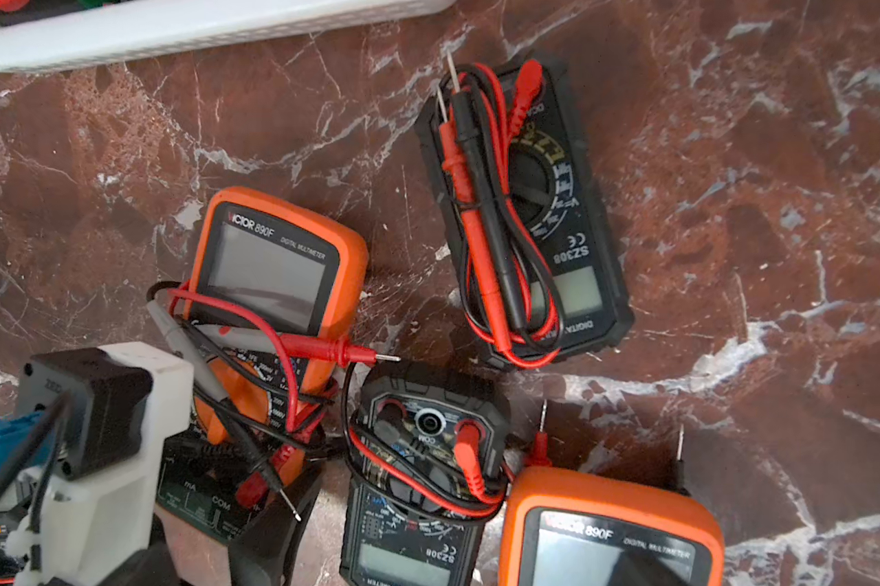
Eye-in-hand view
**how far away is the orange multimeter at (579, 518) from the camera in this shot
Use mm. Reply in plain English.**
188 millimeters from the camera.

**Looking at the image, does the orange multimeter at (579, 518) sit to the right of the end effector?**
Yes.

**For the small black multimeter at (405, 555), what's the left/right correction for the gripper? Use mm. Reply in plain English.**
Looks like 7 millimeters to the right.

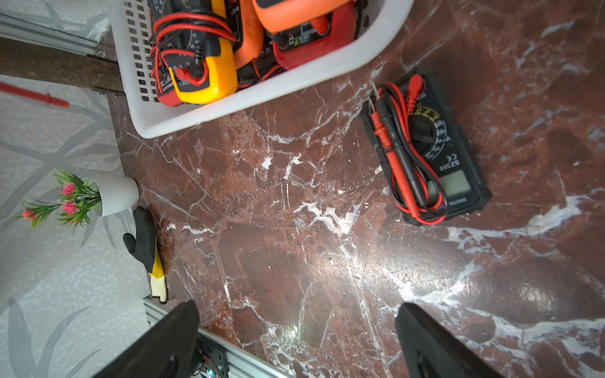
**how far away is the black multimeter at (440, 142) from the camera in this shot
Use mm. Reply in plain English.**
171 millimeters from the camera.

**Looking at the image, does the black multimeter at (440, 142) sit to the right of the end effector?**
Yes.

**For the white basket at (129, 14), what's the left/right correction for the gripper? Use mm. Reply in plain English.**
Looks like 227 millimeters to the left.

